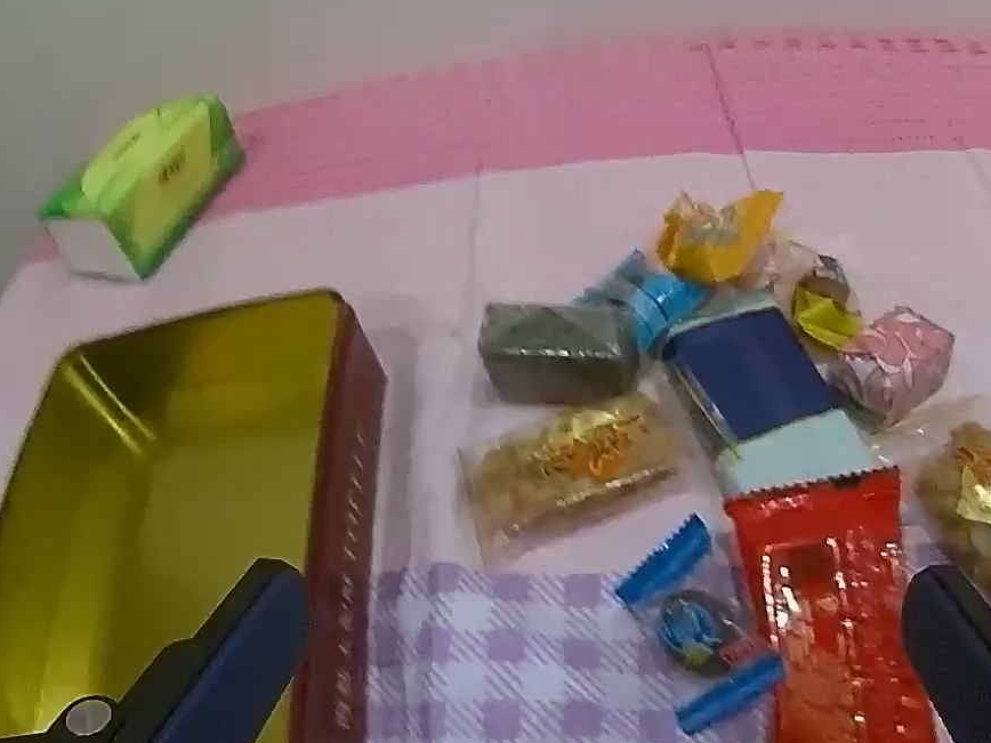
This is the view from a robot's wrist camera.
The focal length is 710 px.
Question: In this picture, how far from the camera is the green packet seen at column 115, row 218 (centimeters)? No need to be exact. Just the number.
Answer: 37

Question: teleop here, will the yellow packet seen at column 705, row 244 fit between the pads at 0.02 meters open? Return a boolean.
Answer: False

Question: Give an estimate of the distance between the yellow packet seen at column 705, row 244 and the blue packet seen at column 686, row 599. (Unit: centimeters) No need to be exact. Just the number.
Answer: 15

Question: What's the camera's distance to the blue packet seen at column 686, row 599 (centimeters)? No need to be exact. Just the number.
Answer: 21

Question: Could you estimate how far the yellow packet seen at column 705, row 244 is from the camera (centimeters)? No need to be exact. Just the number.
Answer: 30

